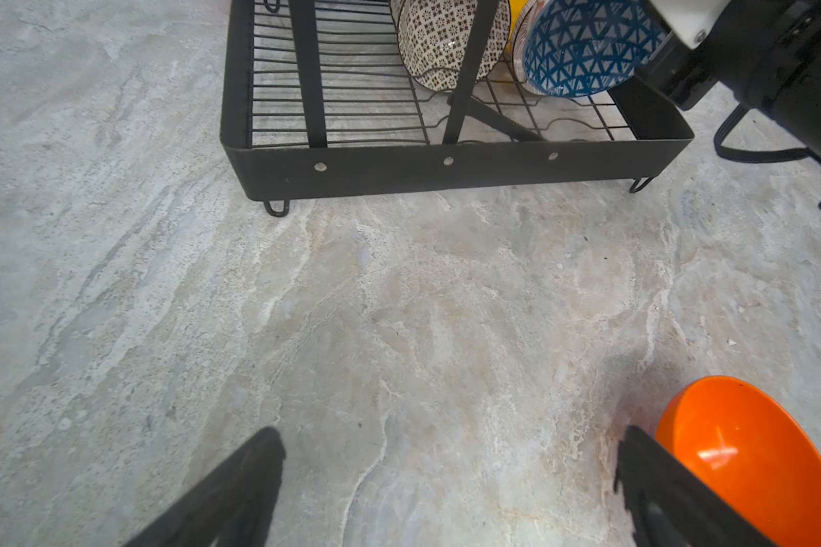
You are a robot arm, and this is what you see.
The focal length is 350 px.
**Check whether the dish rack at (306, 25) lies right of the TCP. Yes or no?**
No.

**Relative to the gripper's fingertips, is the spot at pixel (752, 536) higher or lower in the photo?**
Lower.

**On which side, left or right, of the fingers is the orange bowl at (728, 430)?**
Right.

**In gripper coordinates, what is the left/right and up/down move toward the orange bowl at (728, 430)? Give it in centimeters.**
Right 19.7 cm, down 12.9 cm.

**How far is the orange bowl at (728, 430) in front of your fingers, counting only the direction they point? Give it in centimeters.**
9.9 cm.

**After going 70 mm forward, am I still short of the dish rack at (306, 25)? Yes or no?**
Yes.

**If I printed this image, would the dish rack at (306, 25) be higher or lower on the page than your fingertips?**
Higher.

